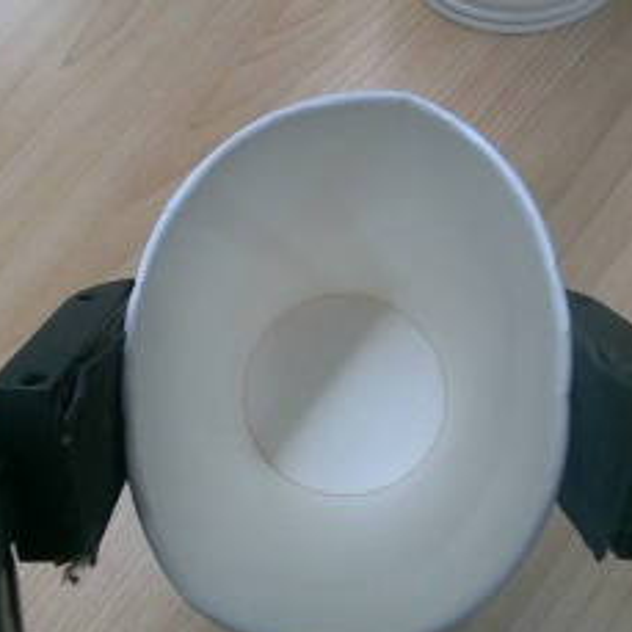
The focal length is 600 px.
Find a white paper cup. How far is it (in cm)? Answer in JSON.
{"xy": [346, 415], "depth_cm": 14.3}
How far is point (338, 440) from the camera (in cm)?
14.1
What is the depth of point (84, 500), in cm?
7.7
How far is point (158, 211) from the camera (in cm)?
18.6
